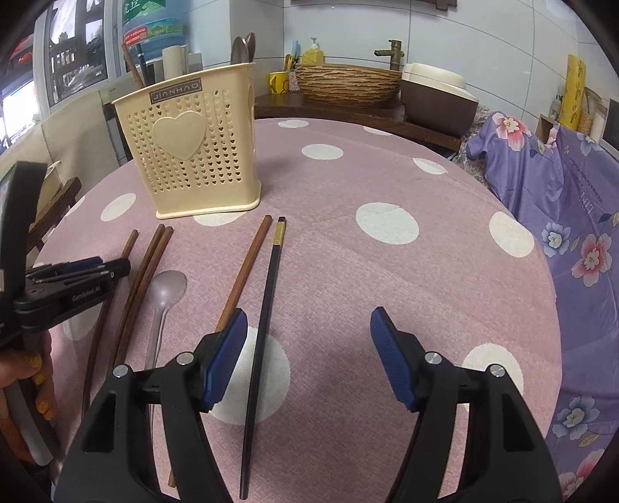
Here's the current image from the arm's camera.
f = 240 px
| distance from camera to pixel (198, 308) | 166 millimetres. |
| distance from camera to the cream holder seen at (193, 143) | 188 millimetres. |
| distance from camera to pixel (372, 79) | 552 millimetres. |
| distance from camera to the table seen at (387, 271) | 193 millimetres. |
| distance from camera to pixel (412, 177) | 314 millimetres. |
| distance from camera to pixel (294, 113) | 656 millimetres. |
